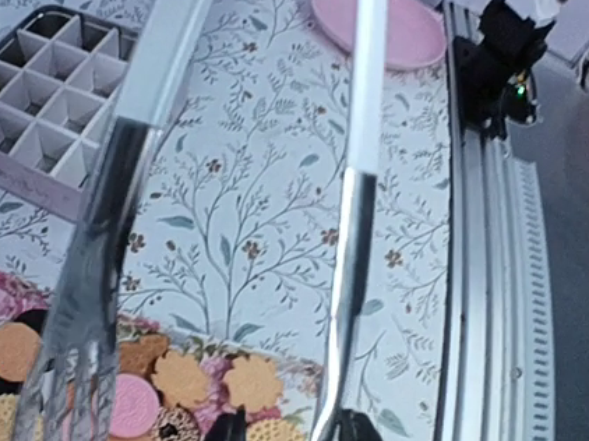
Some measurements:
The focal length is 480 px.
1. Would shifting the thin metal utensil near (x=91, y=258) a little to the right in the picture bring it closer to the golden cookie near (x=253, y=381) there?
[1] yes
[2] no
1
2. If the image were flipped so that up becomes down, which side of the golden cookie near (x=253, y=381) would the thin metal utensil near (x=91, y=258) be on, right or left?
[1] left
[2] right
1
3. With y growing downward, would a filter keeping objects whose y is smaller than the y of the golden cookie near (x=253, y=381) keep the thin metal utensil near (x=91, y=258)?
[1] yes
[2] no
1
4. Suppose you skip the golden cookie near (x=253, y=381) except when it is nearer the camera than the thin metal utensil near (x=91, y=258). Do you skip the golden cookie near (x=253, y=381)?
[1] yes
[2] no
1
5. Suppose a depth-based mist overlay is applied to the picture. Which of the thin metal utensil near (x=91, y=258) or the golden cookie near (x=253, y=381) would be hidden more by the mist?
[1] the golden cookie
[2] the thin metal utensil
1
